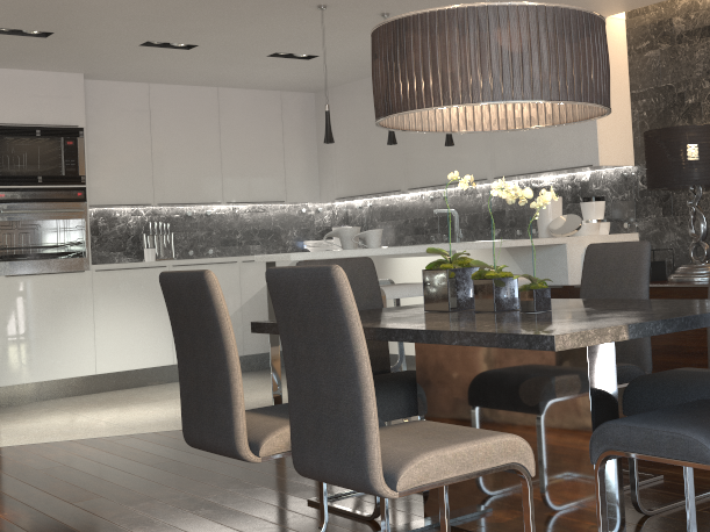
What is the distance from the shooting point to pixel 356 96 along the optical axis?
918 cm

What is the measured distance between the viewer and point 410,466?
8.30ft

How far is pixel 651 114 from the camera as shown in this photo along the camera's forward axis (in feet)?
22.0

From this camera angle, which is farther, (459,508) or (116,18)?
(116,18)

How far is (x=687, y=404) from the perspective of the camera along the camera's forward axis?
9.46 feet

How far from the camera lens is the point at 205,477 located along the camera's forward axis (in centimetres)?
491

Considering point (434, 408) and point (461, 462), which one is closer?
point (461, 462)

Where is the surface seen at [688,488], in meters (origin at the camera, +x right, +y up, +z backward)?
(1.00, -0.68, -3.01)

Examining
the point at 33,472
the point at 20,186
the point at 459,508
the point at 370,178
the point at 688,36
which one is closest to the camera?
the point at 459,508

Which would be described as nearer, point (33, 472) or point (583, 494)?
point (583, 494)

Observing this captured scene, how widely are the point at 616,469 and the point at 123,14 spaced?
4.55 metres

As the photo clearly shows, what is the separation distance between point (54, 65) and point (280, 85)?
6.53 ft

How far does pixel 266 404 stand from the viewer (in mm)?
7086

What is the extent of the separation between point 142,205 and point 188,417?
19.0ft

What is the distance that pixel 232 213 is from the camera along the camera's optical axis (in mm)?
9707

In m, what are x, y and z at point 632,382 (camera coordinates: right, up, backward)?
(0.97, -0.42, -3.52)

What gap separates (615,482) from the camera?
306 centimetres

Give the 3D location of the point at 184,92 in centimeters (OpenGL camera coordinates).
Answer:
(-145, 150, -911)

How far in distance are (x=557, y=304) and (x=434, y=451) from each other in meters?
1.16

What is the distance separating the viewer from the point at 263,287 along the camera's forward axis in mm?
9199

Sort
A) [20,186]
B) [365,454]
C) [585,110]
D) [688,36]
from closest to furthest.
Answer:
[365,454] → [585,110] → [688,36] → [20,186]

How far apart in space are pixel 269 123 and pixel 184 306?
6.46 m

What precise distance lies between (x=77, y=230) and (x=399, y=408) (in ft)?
16.9
